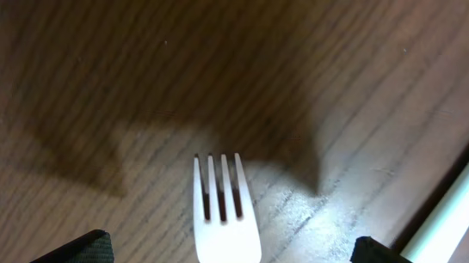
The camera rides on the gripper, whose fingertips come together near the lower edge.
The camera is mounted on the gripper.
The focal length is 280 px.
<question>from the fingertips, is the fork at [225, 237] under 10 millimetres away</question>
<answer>no</answer>
